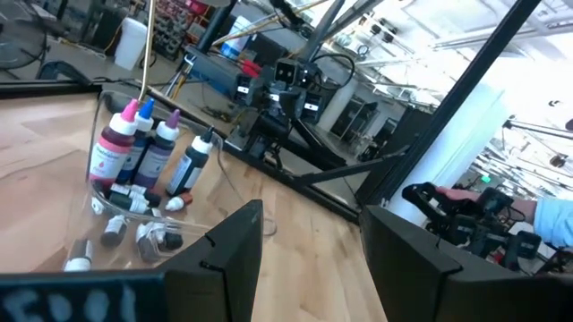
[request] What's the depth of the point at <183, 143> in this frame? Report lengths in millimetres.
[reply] 574 millimetres
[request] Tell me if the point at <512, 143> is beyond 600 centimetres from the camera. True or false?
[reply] false
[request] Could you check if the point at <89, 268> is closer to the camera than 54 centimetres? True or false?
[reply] true
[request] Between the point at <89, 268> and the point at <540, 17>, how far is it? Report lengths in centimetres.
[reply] 384.1 centimetres
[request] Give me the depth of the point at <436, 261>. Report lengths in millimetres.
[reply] 65 millimetres
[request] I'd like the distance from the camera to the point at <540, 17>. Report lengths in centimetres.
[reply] 271.6 centimetres
